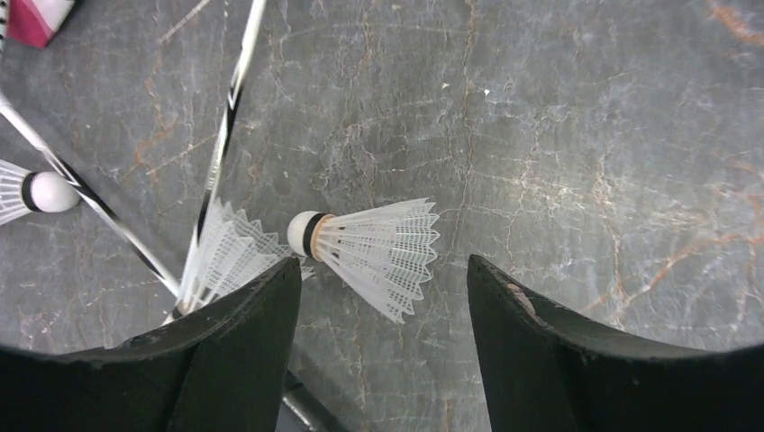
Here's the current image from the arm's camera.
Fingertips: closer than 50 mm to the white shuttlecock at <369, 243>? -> No.
